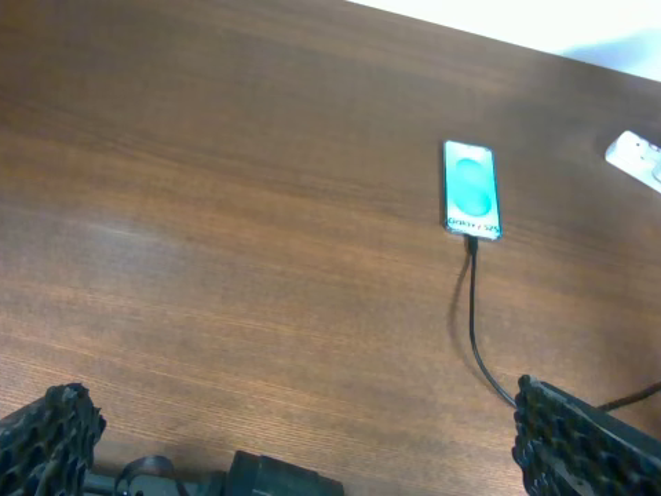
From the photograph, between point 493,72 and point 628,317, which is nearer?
point 628,317

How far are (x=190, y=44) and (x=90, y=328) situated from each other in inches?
16.56

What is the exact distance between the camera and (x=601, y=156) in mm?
681

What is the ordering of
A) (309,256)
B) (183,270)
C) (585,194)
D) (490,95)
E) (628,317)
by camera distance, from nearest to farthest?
(183,270) → (309,256) → (628,317) → (585,194) → (490,95)

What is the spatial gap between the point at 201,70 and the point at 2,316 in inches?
15.19

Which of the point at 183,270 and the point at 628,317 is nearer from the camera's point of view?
the point at 183,270

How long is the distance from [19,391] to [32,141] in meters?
0.282

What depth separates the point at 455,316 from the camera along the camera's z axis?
49.3 cm

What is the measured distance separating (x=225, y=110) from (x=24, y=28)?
0.293 meters

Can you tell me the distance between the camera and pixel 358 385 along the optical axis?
433 mm

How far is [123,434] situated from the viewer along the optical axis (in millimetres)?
368

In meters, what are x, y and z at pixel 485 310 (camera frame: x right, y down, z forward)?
(0.172, 0.070, 0.505)

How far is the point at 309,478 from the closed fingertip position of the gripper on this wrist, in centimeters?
18.0

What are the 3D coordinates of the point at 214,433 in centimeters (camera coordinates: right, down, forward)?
(-10.2, 16.2, 38.4)

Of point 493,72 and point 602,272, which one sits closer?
point 602,272

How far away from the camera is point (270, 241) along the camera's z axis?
490mm

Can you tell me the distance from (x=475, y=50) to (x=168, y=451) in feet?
2.398

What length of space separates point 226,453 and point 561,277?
1.410ft

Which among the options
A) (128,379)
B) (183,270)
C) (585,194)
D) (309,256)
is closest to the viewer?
(128,379)

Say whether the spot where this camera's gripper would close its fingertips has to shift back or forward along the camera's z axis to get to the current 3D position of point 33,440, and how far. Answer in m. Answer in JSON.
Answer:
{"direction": "back", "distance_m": 0.022}

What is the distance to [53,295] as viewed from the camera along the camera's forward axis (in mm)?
411

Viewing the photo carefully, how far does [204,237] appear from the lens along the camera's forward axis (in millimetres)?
475

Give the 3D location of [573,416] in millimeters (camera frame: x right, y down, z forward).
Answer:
(43, 30, 80)

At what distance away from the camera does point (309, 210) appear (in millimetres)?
520

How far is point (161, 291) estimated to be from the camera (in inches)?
17.18

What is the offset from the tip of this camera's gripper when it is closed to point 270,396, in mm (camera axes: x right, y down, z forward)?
(-51, 103, 315)

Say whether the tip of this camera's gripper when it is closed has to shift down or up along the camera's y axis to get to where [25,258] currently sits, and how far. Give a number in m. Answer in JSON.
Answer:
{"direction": "up", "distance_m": 0.024}
